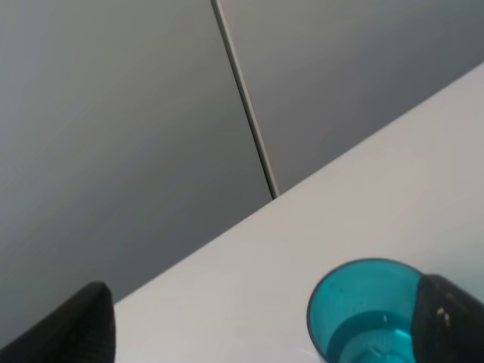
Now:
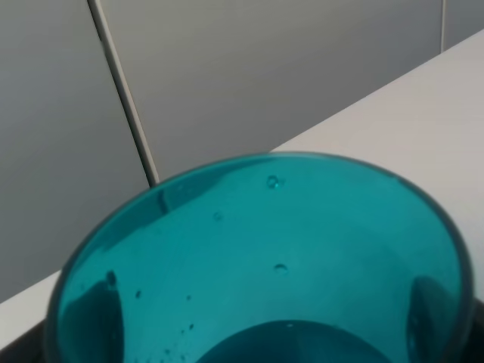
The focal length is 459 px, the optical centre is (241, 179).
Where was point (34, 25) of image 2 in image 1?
[194, 71]
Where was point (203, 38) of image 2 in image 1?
[305, 56]
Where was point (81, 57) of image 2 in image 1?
[222, 84]
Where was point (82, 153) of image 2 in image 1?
[221, 145]
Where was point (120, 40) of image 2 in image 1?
[247, 69]
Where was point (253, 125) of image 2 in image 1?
[340, 111]
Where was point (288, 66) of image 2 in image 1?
[371, 64]
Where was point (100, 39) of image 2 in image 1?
[234, 70]
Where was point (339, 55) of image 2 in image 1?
[415, 48]
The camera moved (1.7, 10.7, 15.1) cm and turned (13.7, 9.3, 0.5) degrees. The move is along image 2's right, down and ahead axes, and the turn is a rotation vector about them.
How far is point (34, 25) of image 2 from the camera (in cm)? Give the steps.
Match in image 1: (194, 71)
Lens distortion: small
Without the rotation = (194, 71) rotated by (-13.7, -9.3, -0.5) degrees = (118, 182)
Shift in y = 182 - 25 = 157 px
Pixels from centre = 182 - 179 = 3 px
Depth = (focal length * move down - pixels from centre * move ahead) / shift = (459 * 10.7 - 3 * 15.1) / 157 = (4911.3 - 45.3) / 157 = 4866 / 157 = 31.0 cm
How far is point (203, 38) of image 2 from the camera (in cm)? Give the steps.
Match in image 1: (305, 56)
Lens distortion: small
Without the rotation = (305, 56) rotated by (-13.7, -9.3, -0.5) degrees = (228, 169)
Shift in y = 169 - 38 = 131 px
Pixels from centre = 169 - 179 = -10 px
Depth = (focal length * move down - pixels from centre * move ahead) / shift = (459 * 10.7 - (-10) * 15.1) / 131 = (4911.3 - (-151)) / 131 = 5062.3 / 131 = 38.6 cm
